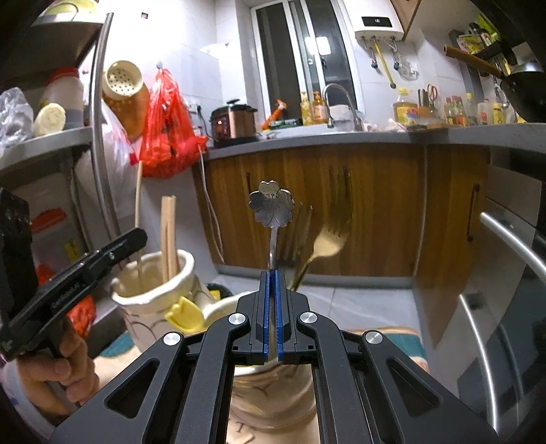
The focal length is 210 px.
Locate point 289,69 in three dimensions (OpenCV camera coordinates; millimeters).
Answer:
(127, -1257, 1350)

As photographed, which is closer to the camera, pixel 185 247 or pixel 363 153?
pixel 363 153

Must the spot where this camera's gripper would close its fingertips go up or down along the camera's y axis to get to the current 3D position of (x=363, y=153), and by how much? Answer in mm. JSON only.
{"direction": "up", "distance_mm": 342}

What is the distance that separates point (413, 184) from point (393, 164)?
0.421 ft

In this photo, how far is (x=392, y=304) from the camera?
2.898 feet

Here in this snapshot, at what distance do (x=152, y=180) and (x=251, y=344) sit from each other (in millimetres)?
1036

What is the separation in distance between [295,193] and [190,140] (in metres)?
0.562

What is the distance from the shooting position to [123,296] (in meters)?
0.136

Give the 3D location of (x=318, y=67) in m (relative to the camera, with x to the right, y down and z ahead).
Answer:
(0.350, -1.234, 1.277)

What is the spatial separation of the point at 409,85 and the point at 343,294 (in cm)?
141.4

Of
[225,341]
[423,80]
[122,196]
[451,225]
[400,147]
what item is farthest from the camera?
[423,80]

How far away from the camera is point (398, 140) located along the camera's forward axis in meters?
0.701

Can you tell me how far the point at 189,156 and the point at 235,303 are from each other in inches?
35.79

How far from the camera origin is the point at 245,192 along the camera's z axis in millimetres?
1069

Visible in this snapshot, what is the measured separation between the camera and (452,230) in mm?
487

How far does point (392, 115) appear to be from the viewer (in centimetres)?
106.8

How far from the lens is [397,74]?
957 mm

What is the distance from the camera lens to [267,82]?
4.751ft

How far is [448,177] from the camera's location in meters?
0.494

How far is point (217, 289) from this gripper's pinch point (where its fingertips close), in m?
0.711

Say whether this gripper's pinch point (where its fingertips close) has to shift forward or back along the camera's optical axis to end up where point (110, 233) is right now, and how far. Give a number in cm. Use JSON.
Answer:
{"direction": "forward", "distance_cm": 26.8}

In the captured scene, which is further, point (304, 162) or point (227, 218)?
point (227, 218)

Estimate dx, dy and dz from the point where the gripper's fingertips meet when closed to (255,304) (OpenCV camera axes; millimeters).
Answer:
(-9, 0, -38)

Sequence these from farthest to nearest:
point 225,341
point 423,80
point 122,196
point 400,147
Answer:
point 423,80 → point 400,147 → point 122,196 → point 225,341

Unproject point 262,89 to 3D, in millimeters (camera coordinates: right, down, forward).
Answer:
(-90, -1132, 1483)

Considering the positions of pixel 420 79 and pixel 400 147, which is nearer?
pixel 400 147

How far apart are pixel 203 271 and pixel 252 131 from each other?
3.008 ft
